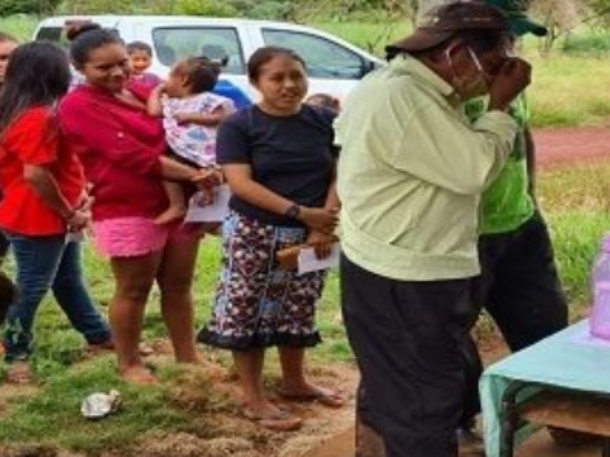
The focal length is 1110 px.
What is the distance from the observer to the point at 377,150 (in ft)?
9.76

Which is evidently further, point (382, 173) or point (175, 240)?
point (175, 240)

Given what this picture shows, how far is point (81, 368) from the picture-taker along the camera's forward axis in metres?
5.29

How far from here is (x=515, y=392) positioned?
108 inches

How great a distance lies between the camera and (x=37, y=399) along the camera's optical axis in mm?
4878

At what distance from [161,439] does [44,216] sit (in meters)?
1.14

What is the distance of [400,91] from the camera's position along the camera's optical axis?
2.94 m

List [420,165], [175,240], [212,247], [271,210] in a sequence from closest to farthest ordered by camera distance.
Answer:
1. [420,165]
2. [271,210]
3. [175,240]
4. [212,247]

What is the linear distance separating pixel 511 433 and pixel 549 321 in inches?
50.4

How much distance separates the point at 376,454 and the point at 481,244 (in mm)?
778

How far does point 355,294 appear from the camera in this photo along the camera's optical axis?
3.16 metres

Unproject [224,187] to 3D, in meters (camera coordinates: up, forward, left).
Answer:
(0.19, 5.08, 0.36)

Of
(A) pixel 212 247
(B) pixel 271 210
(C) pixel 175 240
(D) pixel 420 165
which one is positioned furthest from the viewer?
(A) pixel 212 247

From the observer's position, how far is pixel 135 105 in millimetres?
4930

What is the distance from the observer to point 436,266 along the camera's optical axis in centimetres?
303

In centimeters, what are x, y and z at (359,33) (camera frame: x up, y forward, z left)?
(323, 1818, -90)

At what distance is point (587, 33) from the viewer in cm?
2337

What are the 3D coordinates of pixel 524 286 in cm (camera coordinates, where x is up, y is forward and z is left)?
(-21, 392, -79)

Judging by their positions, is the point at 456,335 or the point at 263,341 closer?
the point at 456,335

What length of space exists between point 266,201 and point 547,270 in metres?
1.09

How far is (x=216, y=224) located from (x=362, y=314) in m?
2.09

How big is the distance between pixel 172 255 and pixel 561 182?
21.9ft

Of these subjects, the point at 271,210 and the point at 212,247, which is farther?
the point at 212,247
